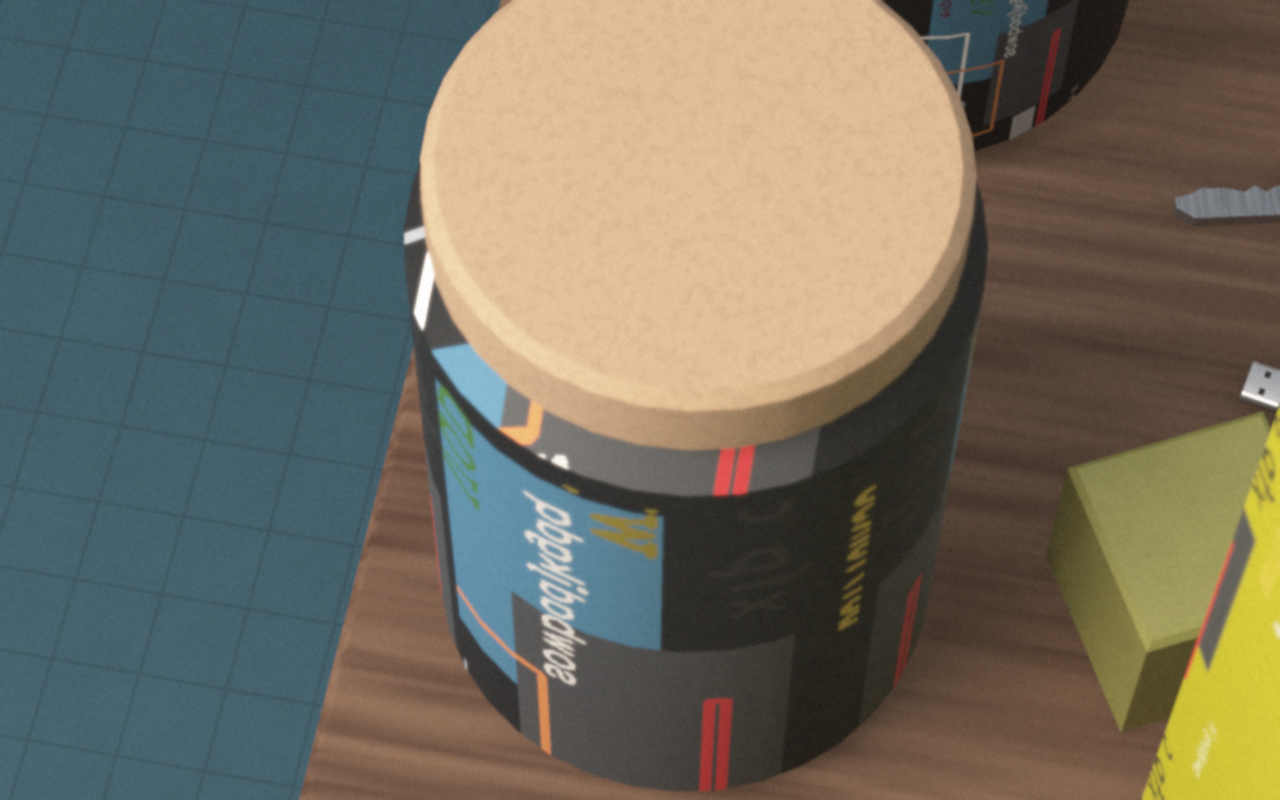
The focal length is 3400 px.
Say the depth of the cube near (1151, 556).
a. 9.7 inches
b. 46.8 inches
c. 102.8 inches
d. 21.3 inches
d. 21.3 inches
If I'm looking through this camera, how far away is the jar near (692, 370)?
a. 4.7 inches
b. 7.3 inches
c. 11.3 inches
d. 17.6 inches
d. 17.6 inches
Is point (1058, 79) nearer to the camera than point (757, 359), or the other way round?
a. point (757, 359)
b. point (1058, 79)
a. point (757, 359)
Point (659, 115) is how far from the camera?
a. 18.3 inches
b. 11.6 inches
a. 18.3 inches
Estimate the distance from the camera to point (980, 517).
a. 23.0 inches
b. 16.1 inches
c. 32.7 inches
d. 11.3 inches
a. 23.0 inches
Tell me whether point (945, 396) is closer to the camera than point (307, 200).
a. Yes
b. No
a. Yes
